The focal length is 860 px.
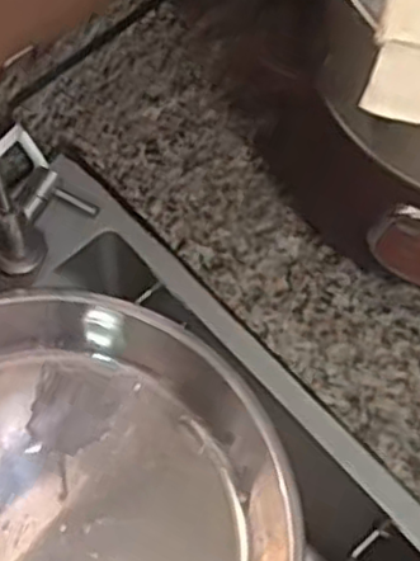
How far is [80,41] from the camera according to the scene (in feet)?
2.209

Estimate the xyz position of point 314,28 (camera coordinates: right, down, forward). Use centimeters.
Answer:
(6.4, -15.7, 54.5)

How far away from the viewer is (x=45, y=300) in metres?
0.515

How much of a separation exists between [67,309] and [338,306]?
0.200m

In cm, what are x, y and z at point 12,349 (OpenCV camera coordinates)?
(-12.0, 4.2, 51.1)

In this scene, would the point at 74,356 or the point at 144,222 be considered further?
the point at 144,222

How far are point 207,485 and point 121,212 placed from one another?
0.216 meters

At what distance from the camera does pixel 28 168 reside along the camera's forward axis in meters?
0.643

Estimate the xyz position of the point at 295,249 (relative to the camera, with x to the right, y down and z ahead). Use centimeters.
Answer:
(6.0, -2.3, 63.0)

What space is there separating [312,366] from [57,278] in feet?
0.640

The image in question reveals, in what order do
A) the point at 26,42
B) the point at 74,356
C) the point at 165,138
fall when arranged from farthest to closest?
the point at 165,138 > the point at 26,42 > the point at 74,356

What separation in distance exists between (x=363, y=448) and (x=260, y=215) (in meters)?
0.180

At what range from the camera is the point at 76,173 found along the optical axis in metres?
0.636

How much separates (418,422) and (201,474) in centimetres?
15.8

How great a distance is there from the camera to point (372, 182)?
537 mm

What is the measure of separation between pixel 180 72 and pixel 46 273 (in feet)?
0.644

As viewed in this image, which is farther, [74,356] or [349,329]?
[349,329]

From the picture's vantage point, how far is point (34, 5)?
0.529 meters

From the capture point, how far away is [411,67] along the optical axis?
1.354 feet

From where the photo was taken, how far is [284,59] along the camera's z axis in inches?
22.27

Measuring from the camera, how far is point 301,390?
1.939 feet

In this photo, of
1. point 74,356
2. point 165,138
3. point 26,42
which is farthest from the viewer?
point 165,138
